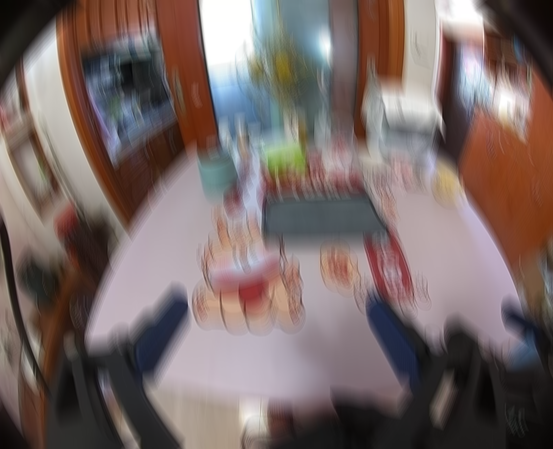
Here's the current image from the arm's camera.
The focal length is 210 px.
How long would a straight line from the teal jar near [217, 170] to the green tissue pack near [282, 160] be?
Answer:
0.205 m
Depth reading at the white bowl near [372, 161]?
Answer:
0.638 m
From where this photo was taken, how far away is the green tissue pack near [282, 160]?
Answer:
0.628 m
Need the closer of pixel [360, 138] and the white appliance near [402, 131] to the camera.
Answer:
the white appliance near [402, 131]
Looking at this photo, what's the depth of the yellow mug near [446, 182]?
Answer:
0.518 m
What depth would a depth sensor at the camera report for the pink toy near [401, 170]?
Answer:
0.581 m
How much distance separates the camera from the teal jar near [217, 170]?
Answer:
0.551 m
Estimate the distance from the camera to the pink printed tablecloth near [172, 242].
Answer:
0.498 m
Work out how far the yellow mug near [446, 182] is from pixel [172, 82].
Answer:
1.146 m
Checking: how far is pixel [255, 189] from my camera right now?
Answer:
0.626 m
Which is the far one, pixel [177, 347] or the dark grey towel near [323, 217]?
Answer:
the dark grey towel near [323, 217]
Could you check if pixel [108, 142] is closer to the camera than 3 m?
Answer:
yep
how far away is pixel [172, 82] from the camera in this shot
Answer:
0.681 m
